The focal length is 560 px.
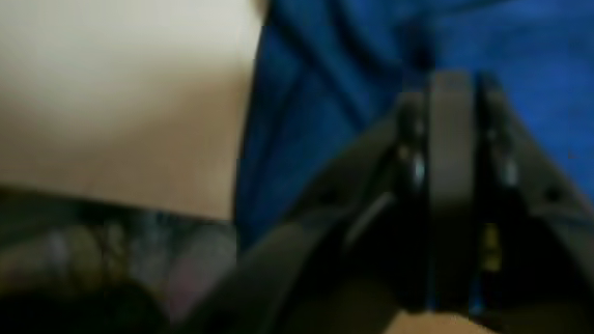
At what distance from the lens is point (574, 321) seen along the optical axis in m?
0.07

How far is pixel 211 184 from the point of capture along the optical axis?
20.4 cm

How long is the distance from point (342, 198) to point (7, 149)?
17.6 cm

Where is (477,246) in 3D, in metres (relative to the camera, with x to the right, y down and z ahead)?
(0.033, 0.015, 0.099)

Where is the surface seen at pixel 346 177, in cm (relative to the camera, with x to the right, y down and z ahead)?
(0.8, 0.2, 9.3)

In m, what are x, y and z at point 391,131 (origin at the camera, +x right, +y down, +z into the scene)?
(0.017, -0.006, 0.101)

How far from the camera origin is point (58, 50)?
0.22m

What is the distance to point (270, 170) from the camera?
0.19 metres

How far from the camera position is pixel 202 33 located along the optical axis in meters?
0.20

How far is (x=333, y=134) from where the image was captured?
18.5 centimetres

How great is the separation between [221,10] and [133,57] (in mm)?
35

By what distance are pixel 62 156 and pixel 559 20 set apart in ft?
0.57

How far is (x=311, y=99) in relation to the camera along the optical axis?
0.19m

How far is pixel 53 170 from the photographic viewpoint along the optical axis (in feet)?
0.73

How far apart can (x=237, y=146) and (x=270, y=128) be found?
0.046 ft

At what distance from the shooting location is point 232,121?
0.653ft
